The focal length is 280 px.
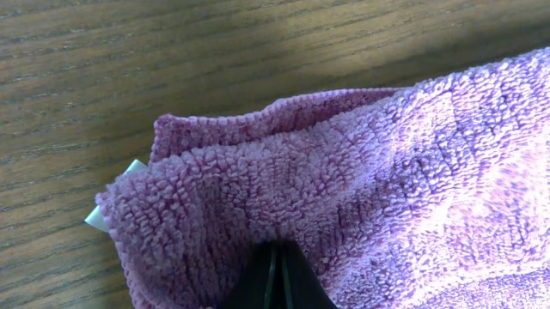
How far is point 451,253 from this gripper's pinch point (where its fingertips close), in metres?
0.06

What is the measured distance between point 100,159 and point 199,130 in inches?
1.36

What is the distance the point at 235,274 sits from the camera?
8.5 cm

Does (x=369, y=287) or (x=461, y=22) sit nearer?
(x=369, y=287)

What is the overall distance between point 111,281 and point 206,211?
0.04m

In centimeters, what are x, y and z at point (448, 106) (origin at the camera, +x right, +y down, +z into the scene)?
(5.7, -1.6, 9.3)

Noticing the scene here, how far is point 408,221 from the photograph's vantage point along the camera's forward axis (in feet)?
0.30

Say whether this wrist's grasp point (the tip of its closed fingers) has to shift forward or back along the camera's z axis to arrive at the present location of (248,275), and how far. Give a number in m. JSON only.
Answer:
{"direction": "back", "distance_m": 0.028}

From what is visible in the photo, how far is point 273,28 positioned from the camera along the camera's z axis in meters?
0.10

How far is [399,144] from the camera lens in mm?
90

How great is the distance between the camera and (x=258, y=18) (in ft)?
0.33

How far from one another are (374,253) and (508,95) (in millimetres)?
72

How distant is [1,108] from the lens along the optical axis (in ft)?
0.28

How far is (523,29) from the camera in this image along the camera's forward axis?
0.12 m

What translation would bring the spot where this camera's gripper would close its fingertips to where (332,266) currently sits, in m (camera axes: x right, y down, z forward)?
(0.019, 0.002, -0.005)

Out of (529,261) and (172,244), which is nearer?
(172,244)

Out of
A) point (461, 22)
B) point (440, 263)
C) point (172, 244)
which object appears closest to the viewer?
point (172, 244)

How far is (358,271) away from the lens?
3.64 inches

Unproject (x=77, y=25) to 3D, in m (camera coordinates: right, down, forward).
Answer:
(-0.064, -0.042, 0.089)

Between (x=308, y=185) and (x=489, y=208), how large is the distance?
6.9cm

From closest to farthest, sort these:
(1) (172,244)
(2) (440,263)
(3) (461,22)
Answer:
(1) (172,244)
(2) (440,263)
(3) (461,22)

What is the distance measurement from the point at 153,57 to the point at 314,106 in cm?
5.7

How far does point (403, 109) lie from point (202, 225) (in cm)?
7.2

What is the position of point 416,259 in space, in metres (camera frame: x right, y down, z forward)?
(0.048, 0.036, 0.096)

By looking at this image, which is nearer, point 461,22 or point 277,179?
point 277,179

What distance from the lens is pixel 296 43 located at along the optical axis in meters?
0.10

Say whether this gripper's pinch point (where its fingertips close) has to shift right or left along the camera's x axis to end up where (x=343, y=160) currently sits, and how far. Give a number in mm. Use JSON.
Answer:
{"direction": "right", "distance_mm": 22}
